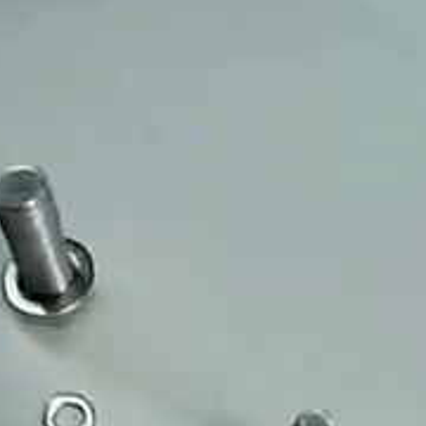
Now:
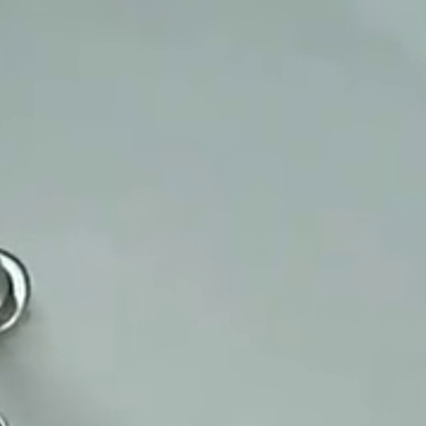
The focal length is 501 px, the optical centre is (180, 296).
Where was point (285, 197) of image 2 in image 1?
[310, 157]
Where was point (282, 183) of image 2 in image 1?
[304, 146]
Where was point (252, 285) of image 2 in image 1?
[300, 237]
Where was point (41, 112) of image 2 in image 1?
[63, 121]
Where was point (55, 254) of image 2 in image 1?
[107, 240]
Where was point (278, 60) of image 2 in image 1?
[271, 45]
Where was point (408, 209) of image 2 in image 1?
[423, 151]
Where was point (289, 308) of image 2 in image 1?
[340, 252]
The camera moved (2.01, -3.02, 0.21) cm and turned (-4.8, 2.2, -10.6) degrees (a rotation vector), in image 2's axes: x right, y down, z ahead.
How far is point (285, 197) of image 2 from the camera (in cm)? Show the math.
Same point in image 1: (310, 157)
Lens distortion: too large to triangulate
Depth by eye ≈ 23.7 cm
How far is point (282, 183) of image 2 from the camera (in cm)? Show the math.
Same point in image 1: (304, 146)
Lens distortion: too large to triangulate
Depth by eye ≈ 24.1 cm
